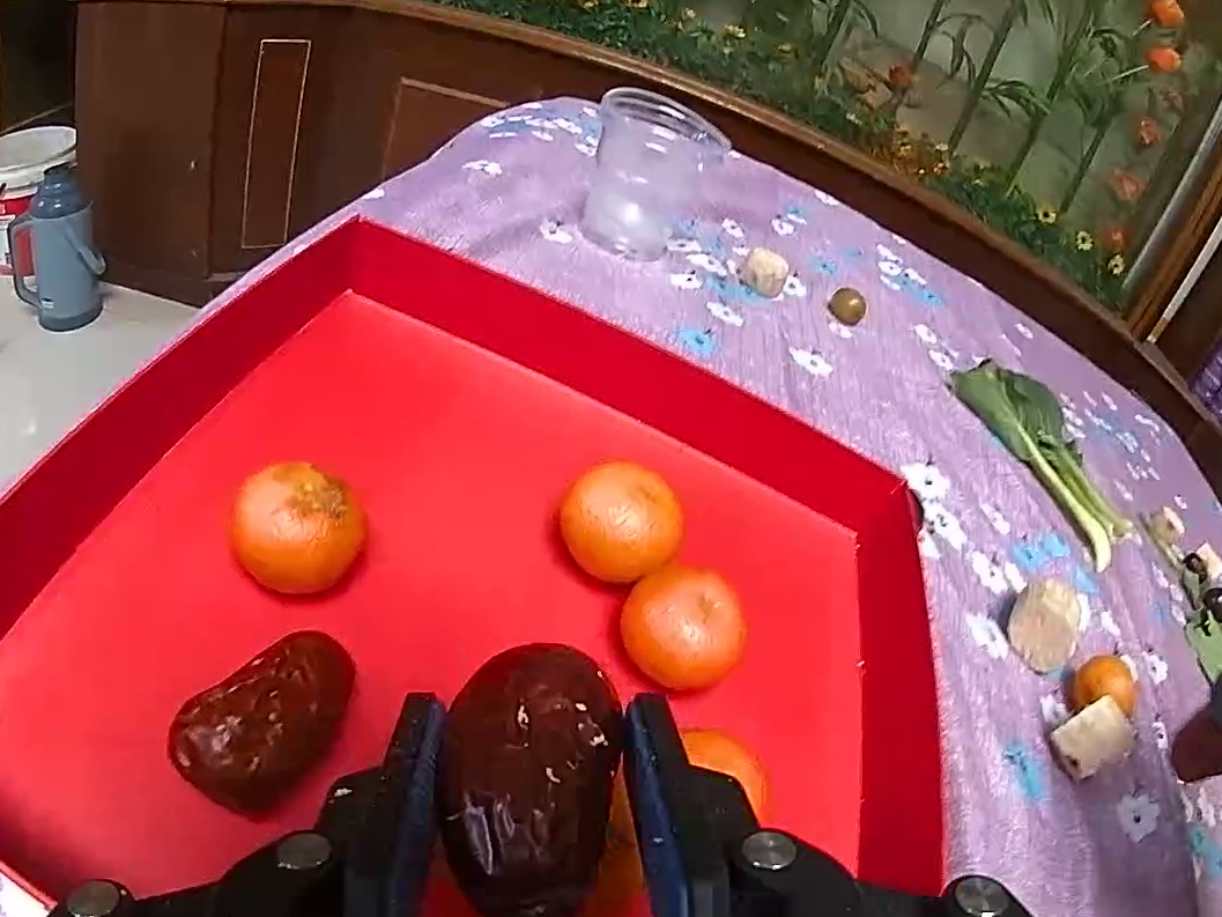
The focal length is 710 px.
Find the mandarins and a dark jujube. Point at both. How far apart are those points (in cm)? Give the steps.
Mandarins: pixel (683, 623), depth ≈ 17.6 cm
Dark jujube: pixel (527, 778), depth ≈ 10.0 cm
Offset across the image ≈ 4.0 cm
Depth offset = 17.6 - 10.0 = 7.6 cm
Straight-line distance = sqrt(offset across the image^2 + depth offset^2) = sqrt(4.0^2 + 7.6^2) = 8.6 cm
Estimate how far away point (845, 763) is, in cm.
19.1
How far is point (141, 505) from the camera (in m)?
0.172
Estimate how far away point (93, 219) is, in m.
1.311
